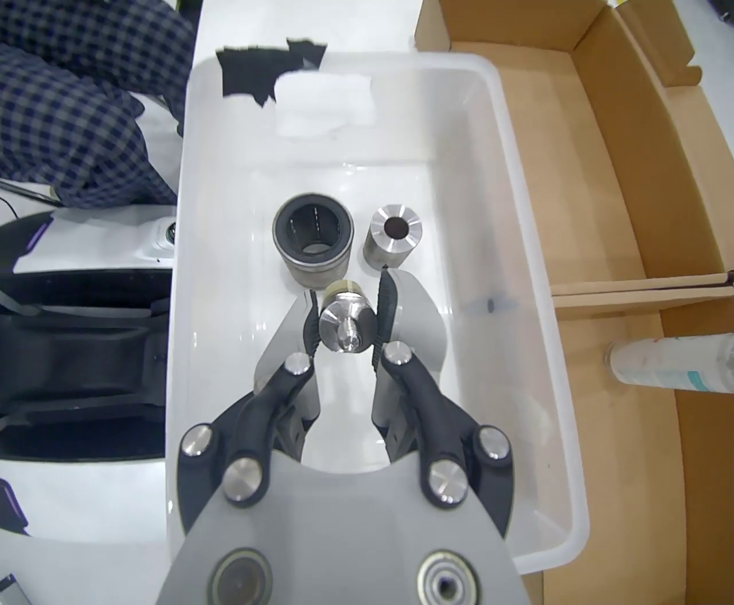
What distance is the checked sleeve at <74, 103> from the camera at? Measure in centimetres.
34.1 cm

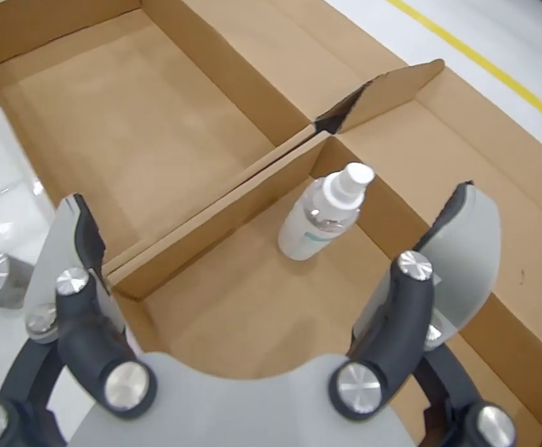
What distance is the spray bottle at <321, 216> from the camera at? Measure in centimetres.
20.6 cm

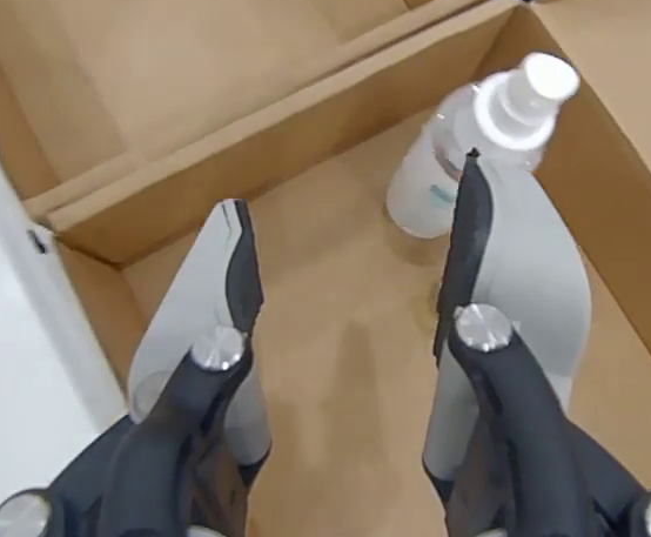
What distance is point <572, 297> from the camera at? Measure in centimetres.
9.8 cm

